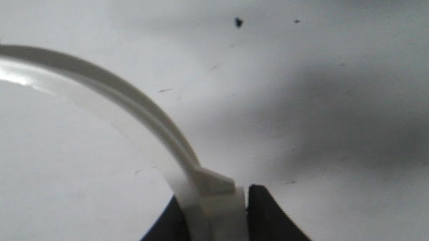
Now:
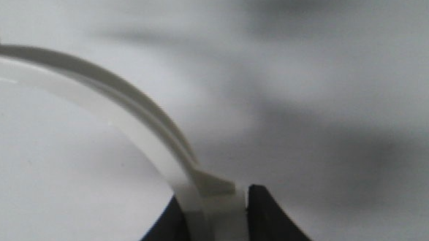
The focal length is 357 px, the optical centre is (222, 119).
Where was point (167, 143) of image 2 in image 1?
moved
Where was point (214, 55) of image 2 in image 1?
out of view
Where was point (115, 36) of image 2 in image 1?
out of view
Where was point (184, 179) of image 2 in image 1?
moved
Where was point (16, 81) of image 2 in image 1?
moved
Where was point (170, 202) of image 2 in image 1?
on the gripper
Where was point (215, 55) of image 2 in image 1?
out of view
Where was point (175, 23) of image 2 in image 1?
out of view
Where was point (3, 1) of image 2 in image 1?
out of view
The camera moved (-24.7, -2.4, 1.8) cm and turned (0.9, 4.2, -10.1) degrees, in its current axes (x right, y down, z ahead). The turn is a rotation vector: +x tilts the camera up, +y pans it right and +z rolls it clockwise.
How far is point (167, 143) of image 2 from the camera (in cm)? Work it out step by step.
Match in image 1: it moved, so can't triangulate
Depth by eye ≈ 9.4 cm
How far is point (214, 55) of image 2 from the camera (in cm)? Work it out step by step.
Match in image 1: out of view, so can't triangulate
Depth by eye ≈ 17.6 cm
